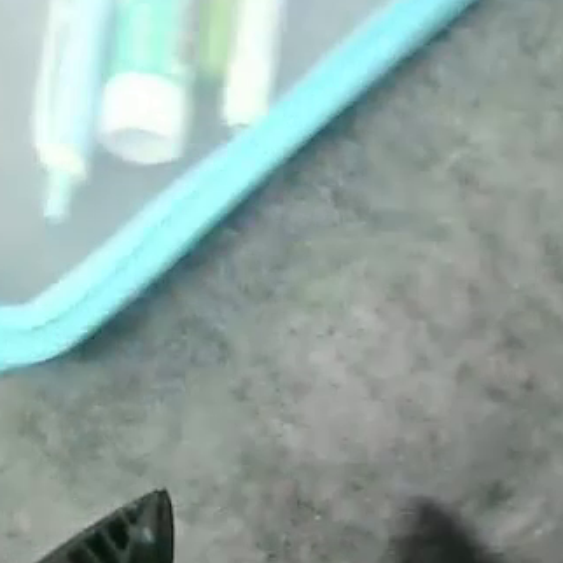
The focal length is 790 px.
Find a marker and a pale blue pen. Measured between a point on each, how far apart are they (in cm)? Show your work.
Marker: at (252, 67), depth ≈ 20.6 cm
Pale blue pen: at (81, 2), depth ≈ 20.0 cm
Difference in the image plane ≈ 4.5 cm
Depth difference = 20.6 − 20.0 = 0.6 cm
Straight-line distance = √(difference in the image plane² + depth difference²) = √(4.5² + 0.6²) = 4.5 cm
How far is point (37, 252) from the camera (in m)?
0.191
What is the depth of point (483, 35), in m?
0.220
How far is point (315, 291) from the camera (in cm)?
20.2
